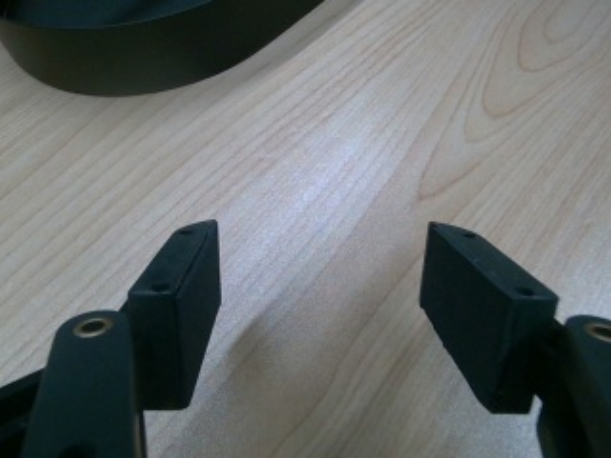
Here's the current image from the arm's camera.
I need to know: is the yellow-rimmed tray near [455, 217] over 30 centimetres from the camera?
There isn't a yellow-rimmed tray in this view.
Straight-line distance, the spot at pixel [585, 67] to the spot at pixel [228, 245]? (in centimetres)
15.2 centimetres
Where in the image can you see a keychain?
I can't see the keychain here.
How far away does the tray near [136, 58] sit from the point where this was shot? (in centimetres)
Close to 15.3 centimetres.
